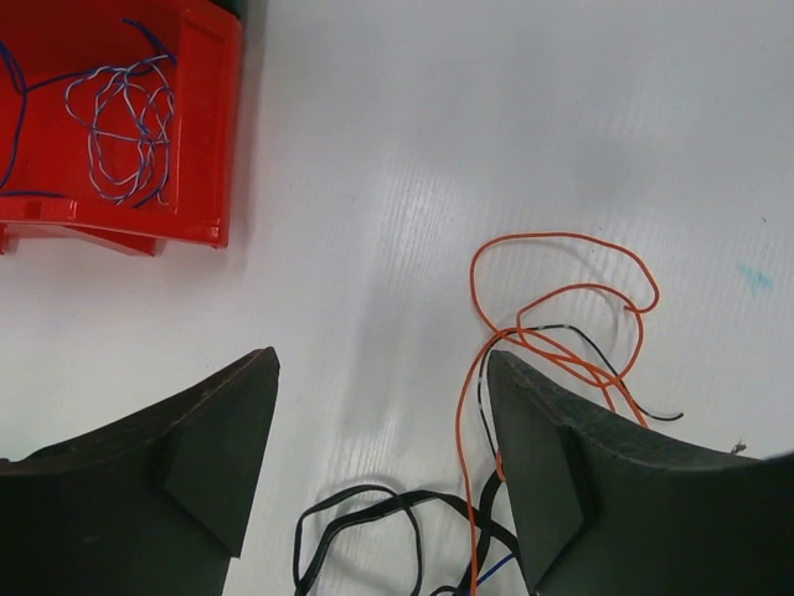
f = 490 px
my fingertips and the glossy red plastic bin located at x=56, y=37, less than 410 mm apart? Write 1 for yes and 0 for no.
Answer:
1
